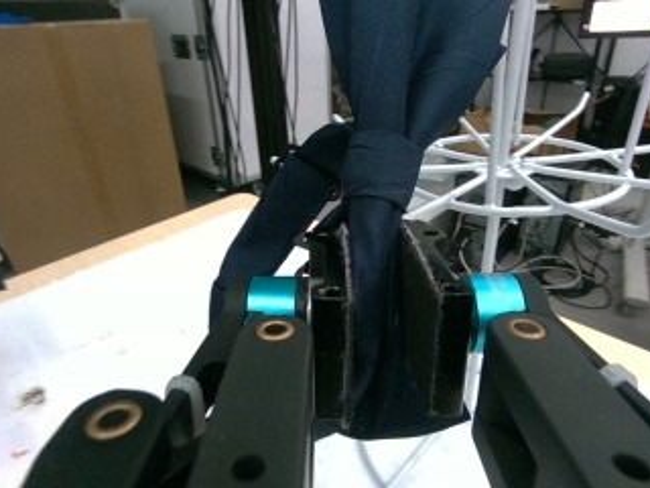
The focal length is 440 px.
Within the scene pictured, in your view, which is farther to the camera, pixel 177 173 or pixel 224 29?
pixel 177 173

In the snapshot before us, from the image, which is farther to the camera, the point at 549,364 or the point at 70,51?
the point at 70,51

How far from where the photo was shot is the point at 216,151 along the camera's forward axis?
225.6cm

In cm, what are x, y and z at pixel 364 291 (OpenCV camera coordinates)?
(0.9, 1.0, 9.6)

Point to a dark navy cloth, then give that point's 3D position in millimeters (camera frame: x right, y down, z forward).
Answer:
[399, 92], at (16, -33, 96)

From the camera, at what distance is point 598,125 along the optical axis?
232.1cm

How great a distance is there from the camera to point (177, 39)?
2097 mm

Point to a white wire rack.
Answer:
(598, 169)

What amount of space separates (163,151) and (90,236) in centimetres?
49.0

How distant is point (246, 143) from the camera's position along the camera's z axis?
1867mm

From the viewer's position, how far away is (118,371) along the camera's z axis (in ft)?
1.246

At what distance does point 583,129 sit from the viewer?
7.878 ft

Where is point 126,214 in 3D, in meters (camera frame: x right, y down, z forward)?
(-0.889, -0.132, 1.981)

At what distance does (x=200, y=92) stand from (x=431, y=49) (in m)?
2.269

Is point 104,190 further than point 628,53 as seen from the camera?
No

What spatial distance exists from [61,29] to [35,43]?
0.105 m

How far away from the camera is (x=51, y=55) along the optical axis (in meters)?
1.588

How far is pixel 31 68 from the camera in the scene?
156.3 cm

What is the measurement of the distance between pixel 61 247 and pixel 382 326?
2074 mm
